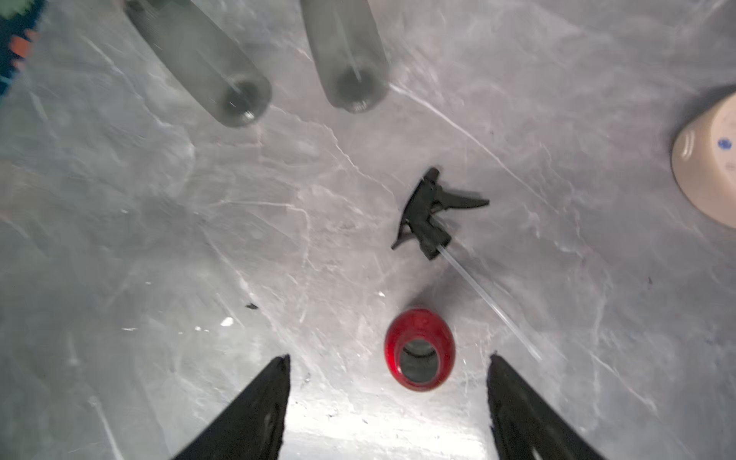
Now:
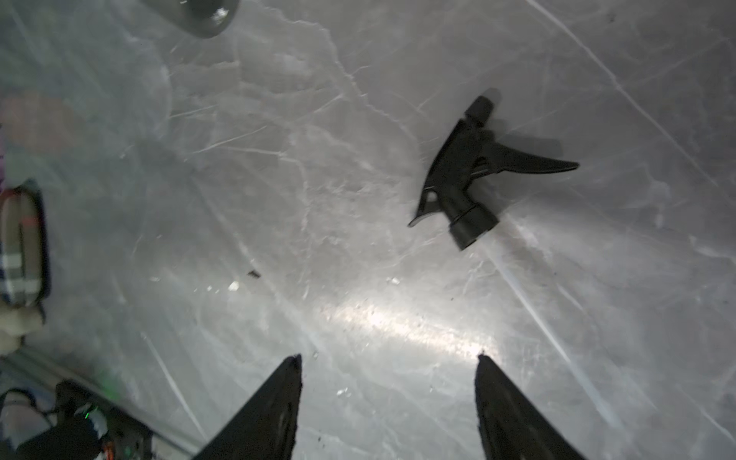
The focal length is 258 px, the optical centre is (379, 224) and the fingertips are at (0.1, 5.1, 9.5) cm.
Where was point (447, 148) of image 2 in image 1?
[414, 196]
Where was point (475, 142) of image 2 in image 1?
[431, 191]
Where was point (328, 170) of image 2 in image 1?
[328, 215]
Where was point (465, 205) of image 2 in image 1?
[428, 228]
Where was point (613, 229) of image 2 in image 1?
[516, 241]
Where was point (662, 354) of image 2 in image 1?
[561, 318]
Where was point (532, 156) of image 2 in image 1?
[466, 198]
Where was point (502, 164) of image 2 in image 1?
[449, 203]
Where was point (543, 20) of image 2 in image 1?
[459, 132]
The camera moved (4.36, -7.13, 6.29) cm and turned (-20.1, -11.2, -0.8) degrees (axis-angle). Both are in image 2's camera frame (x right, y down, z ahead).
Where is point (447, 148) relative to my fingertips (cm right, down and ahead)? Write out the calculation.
Match in image 1: (414, 196)
Lens distortion: small
Without the rotation = (414, 196) rotated by (20.1, 11.2, 0.8) degrees = (476, 93)
Parallax in y = 93 − 148 = -55 px
Pixels from centre = 93 − 224 = -131 px
Depth = (focal length × move down − pixels from centre × move ahead) / parallax = (258 × (-7.13) − (-131) × 6.29) / (-55) = (-1839.54 − (-823.99)) / (-55) = -1015.55 / (-55) = 18.5 cm
Right of the camera ≈ 4.8 cm
Down from the camera ≈ -5.0 cm
From the fingertips = (right, down, depth) − fingertips = (4.8, -5.0, 18.5) − (0.1, 5.1, 9.5) = (4.7, -10.1, 9.0) cm
Between the fingers? no
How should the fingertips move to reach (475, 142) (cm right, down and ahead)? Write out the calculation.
Match in image 1: (431, 191)
Lens distortion: small
Without the rotation = (431, 191) rotated by (20.1, 11.2, 0.8) degrees = (498, 85)
Parallax in y = 85 − 142 = -57 px
Pixels from centre = 85 − 224 = -139 px
Depth = (focal length × move down − pixels from centre × move ahead) / parallax = (258 × (-7.13) − (-139) × 6.29) / (-57) = (-1839.54 − (-874.31)) / (-57) = -965.23 / (-57) = 16.9 cm
Right of the camera ≈ 6.2 cm
Down from the camera ≈ -5.0 cm
From the fingertips = (right, down, depth) − fingertips = (6.2, -5.0, 16.9) − (0.1, 5.1, 9.5) = (6.1, -10.1, 7.4) cm
Between the fingers? no
